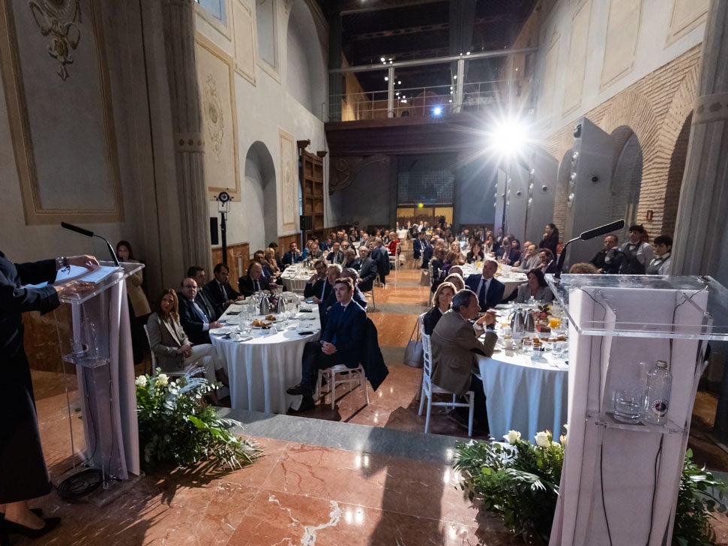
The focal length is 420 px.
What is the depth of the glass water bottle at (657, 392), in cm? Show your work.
Endpoints: (661, 360), (654, 424)
Physical span: about 23.9 cm
Span in pixels = sqrt((661 - 654)^2 + (424 - 360)^2) = 64 px
Depth = focal length * physical span / span in pixels = 420 * 23.9 / 64 = 156.8 cm
